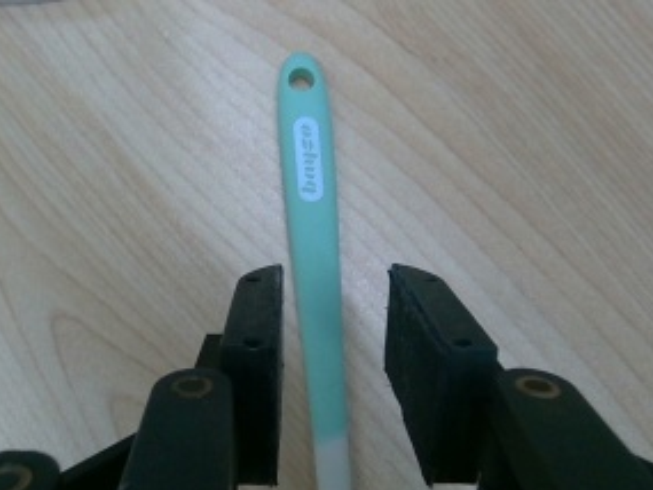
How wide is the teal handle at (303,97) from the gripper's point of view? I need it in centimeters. Somewhere near 1.4 cm.
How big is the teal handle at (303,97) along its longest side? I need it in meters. Approximately 0.111 m.
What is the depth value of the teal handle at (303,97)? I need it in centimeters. I'd estimate 14.5 cm.
